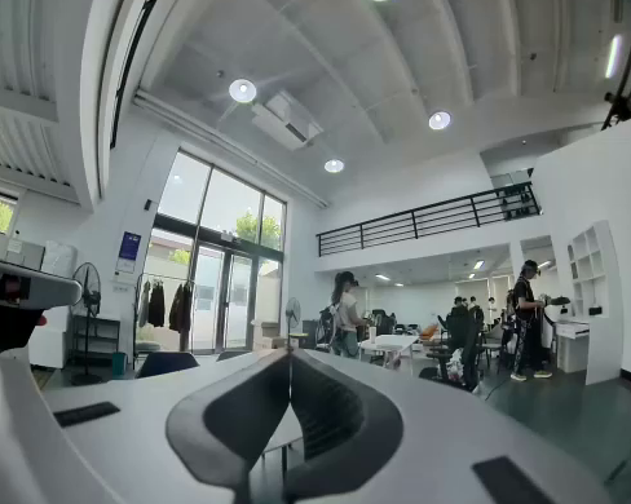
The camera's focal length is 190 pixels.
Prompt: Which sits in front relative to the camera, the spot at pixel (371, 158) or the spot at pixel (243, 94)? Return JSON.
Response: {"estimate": "spot at pixel (243, 94)"}

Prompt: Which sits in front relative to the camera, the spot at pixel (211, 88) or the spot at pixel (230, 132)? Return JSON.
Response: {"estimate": "spot at pixel (211, 88)"}

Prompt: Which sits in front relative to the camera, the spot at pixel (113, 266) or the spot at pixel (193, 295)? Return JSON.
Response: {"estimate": "spot at pixel (113, 266)"}

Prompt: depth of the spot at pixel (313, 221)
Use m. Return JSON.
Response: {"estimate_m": 6.50}

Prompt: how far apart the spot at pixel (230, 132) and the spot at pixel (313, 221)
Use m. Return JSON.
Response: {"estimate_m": 3.66}

